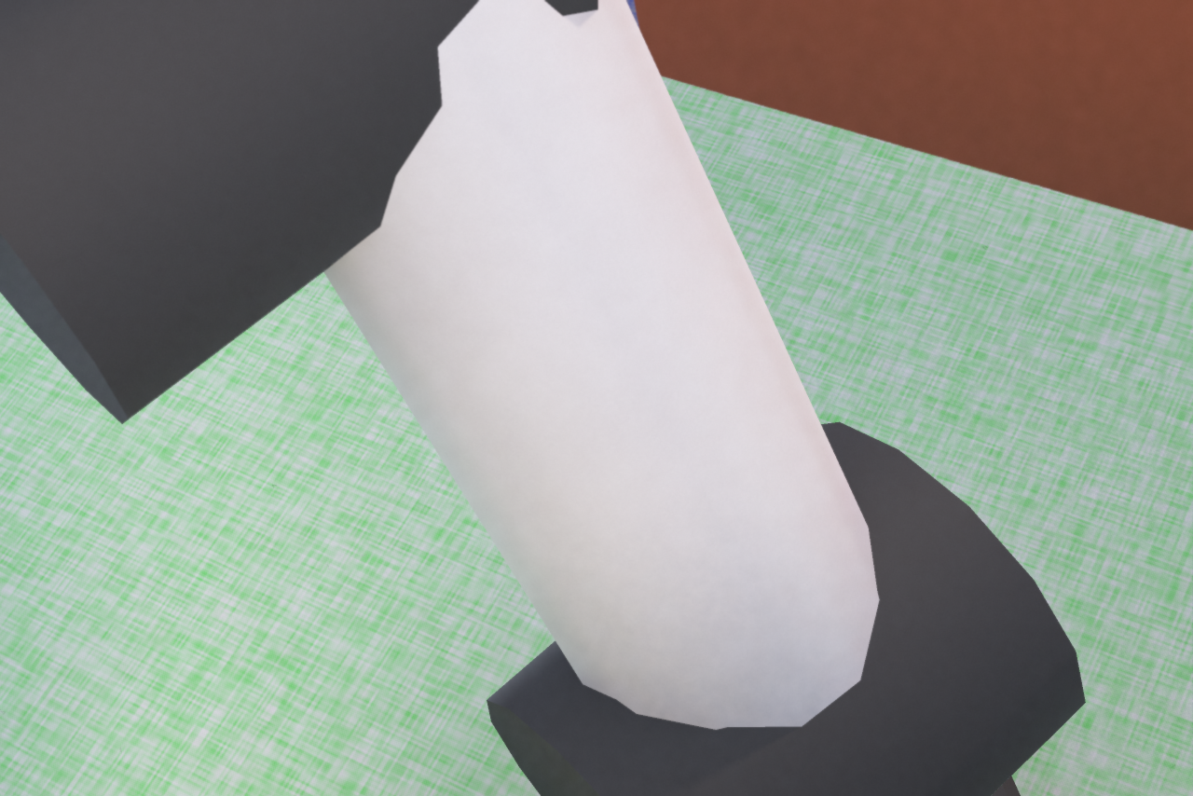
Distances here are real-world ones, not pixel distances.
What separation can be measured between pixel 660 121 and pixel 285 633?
320 millimetres

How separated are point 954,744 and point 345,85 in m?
0.20

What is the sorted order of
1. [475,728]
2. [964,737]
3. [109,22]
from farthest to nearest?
[475,728], [964,737], [109,22]

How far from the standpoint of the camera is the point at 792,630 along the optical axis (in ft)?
1.17

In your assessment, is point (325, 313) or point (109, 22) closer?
point (109, 22)

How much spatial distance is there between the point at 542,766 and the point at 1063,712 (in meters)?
0.11

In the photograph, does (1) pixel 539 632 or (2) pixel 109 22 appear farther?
(1) pixel 539 632

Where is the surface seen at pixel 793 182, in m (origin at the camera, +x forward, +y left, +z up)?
(0.655, -0.071, 0.077)

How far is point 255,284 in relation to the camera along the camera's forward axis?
28.1 cm

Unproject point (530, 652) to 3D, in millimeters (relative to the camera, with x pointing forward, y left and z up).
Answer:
(568, 20, -79)

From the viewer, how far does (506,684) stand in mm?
402

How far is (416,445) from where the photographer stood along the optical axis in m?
0.62

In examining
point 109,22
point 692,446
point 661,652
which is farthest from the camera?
point 661,652

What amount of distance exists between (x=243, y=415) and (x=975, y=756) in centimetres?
33.2

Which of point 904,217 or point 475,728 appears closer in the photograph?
point 475,728

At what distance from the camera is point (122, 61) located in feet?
0.83

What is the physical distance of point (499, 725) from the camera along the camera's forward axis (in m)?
0.41

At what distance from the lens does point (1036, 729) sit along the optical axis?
0.39 metres

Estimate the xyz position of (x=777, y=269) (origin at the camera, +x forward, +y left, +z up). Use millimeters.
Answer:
(635, -63, 45)

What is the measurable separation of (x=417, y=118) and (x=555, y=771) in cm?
16.4

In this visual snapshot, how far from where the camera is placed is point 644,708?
0.37 meters

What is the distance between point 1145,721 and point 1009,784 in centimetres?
6.1

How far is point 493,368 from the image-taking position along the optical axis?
0.31m
